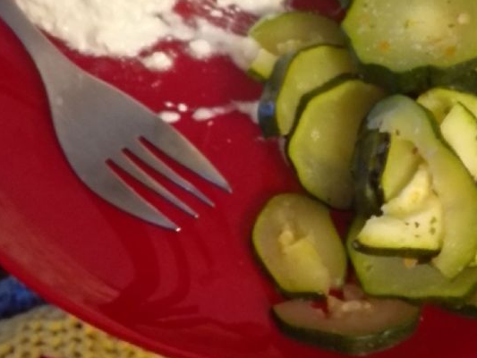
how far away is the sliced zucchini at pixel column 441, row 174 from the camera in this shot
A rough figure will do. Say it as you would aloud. Thirty-nine centimetres.
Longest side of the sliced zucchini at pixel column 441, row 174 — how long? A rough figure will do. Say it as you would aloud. Five centimetres.
